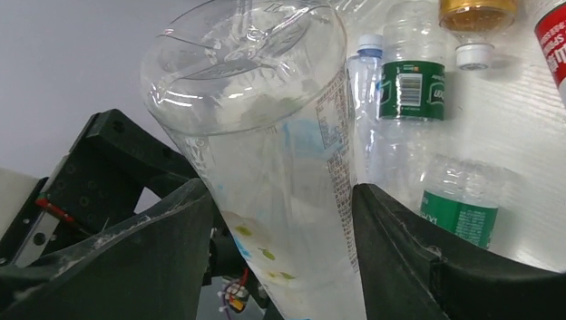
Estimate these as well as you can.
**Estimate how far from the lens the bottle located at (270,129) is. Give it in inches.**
3.9

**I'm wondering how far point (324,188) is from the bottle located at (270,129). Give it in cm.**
3.1

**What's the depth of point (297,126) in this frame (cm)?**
10.1

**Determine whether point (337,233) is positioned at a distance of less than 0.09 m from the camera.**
no

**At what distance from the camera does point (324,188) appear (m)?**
0.120

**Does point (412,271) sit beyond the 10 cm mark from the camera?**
no

